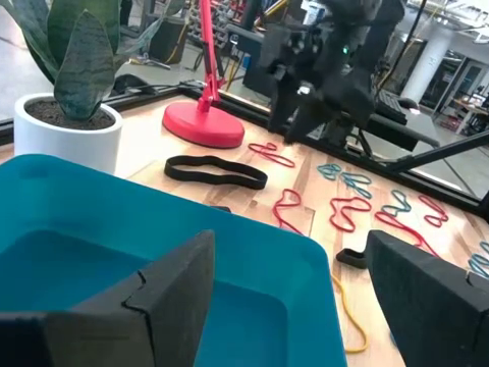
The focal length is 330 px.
To keep the part of the teal-blue bin at column 50, row 227 in the shot while discarding one half, right or left, which half goes?
Right
Which vertical edge of the picture, left or right, is furthest from the white plant pot at column 87, row 147?
Right
Suppose the lens faces north horizontally: is the white plant pot at column 87, row 147 more to the east or west of the image centre?
West
